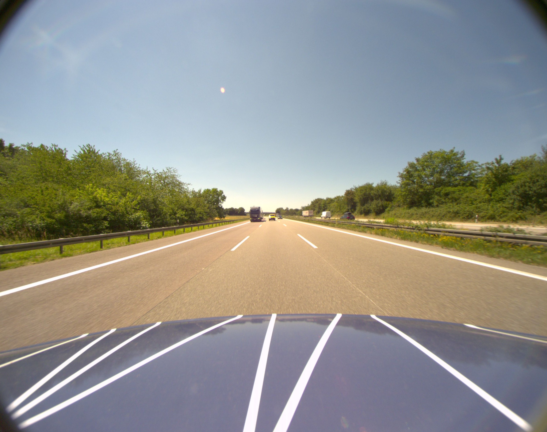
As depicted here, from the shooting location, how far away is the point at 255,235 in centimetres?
1618

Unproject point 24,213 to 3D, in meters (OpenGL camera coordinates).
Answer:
(-14.73, 0.27, -11.31)

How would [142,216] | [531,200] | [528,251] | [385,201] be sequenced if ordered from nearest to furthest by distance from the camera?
[528,251]
[142,216]
[531,200]
[385,201]

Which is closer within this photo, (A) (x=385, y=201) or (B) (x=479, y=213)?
(B) (x=479, y=213)

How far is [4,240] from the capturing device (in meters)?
9.78

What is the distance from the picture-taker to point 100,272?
20.4 feet

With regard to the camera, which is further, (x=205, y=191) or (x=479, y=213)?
(x=205, y=191)

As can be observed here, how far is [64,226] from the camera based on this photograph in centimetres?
1331

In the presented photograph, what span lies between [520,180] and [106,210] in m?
46.7

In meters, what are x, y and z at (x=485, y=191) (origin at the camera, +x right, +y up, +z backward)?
(31.72, 3.99, -28.90)

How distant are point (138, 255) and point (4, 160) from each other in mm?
28191

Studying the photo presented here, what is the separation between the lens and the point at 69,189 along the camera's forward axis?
1824 cm

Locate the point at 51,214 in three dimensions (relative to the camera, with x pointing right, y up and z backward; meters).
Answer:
(-14.74, 0.25, -12.67)

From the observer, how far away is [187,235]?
698 inches

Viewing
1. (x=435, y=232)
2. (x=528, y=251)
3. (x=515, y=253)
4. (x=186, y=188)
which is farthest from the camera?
(x=186, y=188)

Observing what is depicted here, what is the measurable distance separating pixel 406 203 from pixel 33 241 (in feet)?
199

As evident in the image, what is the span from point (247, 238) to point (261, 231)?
5251 mm

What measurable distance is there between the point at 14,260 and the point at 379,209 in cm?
6232

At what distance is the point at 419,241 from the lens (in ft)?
33.1

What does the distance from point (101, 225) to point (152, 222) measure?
7.42 meters

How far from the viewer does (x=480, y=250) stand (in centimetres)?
729

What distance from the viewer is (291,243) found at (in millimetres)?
10937
